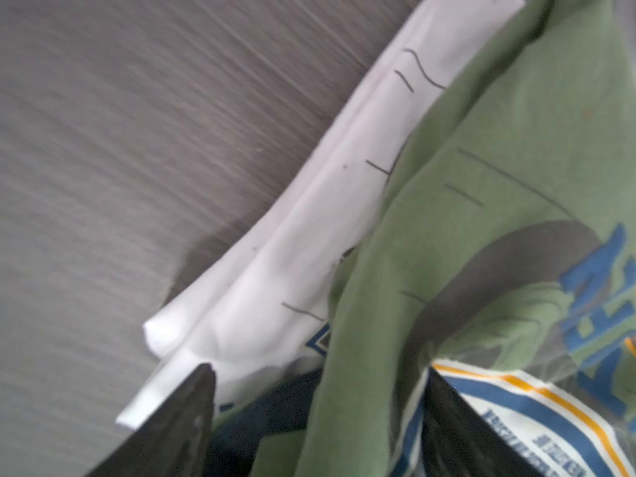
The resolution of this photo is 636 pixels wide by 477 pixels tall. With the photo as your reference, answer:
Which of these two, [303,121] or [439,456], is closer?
[439,456]

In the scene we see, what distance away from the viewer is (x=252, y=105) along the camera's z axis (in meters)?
0.11

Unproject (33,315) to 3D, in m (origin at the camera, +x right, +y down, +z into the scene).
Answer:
(-0.136, 0.034, 0.121)

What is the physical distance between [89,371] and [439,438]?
164 mm

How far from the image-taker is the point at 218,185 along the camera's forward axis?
11.9cm

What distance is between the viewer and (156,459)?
61 mm

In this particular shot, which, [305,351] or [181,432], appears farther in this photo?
[305,351]

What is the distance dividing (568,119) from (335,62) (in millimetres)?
81

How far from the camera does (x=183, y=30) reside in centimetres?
9.8

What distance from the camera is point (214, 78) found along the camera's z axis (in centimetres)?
10.5

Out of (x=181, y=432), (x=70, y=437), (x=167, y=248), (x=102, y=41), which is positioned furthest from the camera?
(x=70, y=437)

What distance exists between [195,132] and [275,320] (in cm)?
8.5

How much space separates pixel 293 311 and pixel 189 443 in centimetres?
5.8

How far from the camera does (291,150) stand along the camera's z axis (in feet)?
0.39

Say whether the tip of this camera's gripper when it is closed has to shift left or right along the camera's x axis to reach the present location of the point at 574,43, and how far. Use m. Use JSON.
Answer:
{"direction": "right", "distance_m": 0.077}

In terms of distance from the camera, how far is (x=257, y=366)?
0.415 feet

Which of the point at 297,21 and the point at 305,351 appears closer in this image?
the point at 297,21

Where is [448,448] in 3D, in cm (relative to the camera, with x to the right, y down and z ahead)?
(3.5, 5.3, 7.5)

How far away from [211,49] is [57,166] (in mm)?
78

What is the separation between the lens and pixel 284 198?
11.6 cm

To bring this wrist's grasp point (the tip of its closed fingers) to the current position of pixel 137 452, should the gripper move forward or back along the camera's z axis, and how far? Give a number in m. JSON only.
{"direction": "back", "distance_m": 0.037}

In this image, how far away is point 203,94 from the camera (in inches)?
4.17

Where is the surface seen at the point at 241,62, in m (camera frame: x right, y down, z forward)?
(-0.031, -0.067, 0.105)

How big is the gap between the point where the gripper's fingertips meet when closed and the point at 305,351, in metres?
0.03

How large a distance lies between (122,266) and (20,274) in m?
0.04

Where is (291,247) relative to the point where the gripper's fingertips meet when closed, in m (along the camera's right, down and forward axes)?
(-0.006, -0.045, 0.023)

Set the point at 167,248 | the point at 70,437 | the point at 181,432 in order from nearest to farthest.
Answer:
1. the point at 181,432
2. the point at 167,248
3. the point at 70,437
